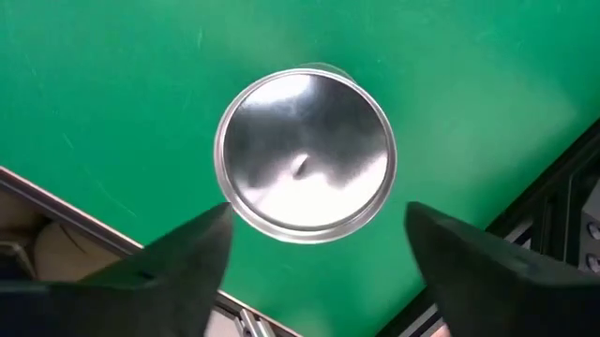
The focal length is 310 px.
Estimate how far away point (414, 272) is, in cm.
25.5
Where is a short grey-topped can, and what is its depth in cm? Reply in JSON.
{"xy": [305, 145], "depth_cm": 11.9}
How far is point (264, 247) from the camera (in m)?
0.27
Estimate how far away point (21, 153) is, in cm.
28.3
